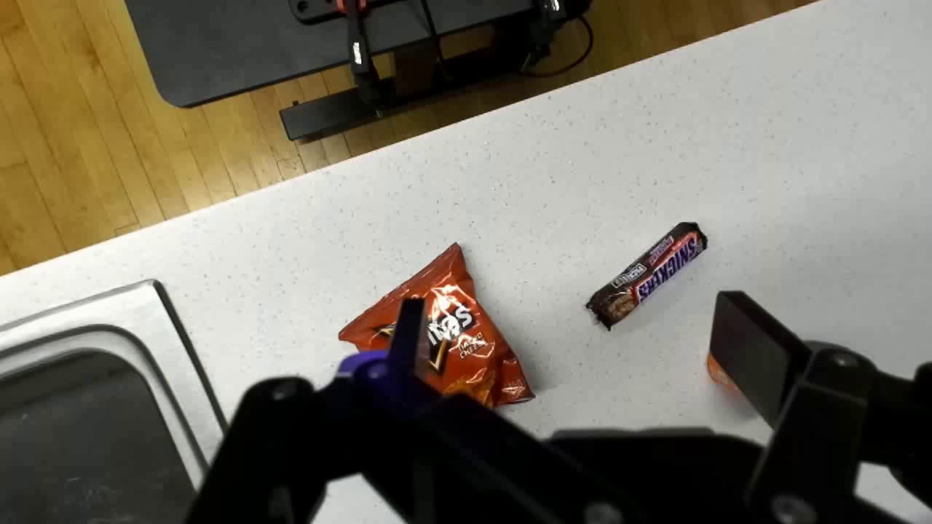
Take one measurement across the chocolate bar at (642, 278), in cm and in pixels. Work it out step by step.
True size ≈ 12.4 cm
Opposite edges: (597, 316), (700, 230)
Size in pixels = √((700 - 597)² + (316 - 230)²) = 134 px
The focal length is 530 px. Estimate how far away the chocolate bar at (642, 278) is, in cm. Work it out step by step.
Depth = focal length · true size / size in pixels = 530 · 12.4 / 134 = 49.0 cm
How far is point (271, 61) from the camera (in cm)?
52.8
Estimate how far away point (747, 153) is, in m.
0.518
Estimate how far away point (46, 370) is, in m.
0.453
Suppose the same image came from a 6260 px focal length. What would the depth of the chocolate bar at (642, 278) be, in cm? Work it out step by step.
Depth = focal length · true size / size in pixels = 6260 · 12.4 / 134 = 579.3 cm
